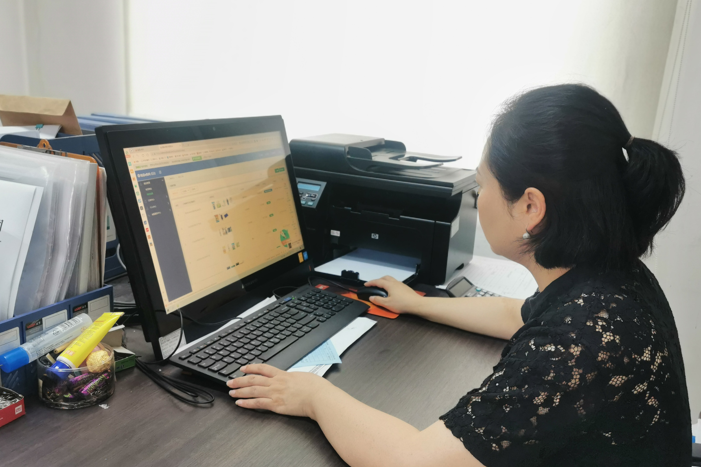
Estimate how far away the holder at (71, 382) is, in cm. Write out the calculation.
Endpoints: (37, 375), (115, 375)
Real size ≈ 11.2 cm
Size in pixels = 115 - 37 = 78 px
Focal length ≈ 630 px
Depth = focal length · real size / size in pixels = 630 · 11.2 / 78 = 90.5 cm
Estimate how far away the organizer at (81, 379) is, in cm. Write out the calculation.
Endpoints: (37, 375), (115, 375)
Real size ≈ 11.1 cm
Size in pixels = 115 - 37 = 78 px
Depth = focal length · real size / size in pixels = 630 · 11.1 / 78 = 89.7 cm
